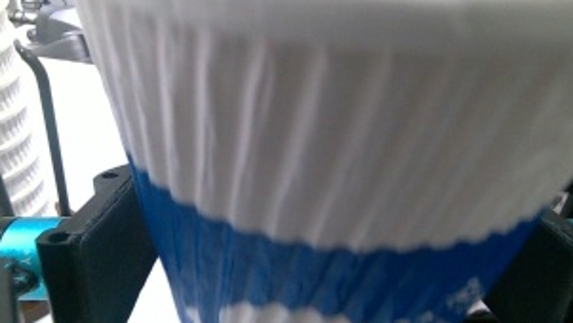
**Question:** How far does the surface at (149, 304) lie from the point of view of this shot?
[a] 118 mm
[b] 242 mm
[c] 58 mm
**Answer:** b

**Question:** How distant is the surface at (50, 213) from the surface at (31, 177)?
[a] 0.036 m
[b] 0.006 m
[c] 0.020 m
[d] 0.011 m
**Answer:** a

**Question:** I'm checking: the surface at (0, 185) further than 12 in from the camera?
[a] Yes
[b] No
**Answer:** b

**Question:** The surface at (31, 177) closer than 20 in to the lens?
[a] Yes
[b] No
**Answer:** a

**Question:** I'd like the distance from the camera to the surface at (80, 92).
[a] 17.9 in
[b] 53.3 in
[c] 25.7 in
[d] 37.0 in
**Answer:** a

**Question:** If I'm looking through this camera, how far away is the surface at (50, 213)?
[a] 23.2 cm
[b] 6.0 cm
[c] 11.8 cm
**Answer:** a

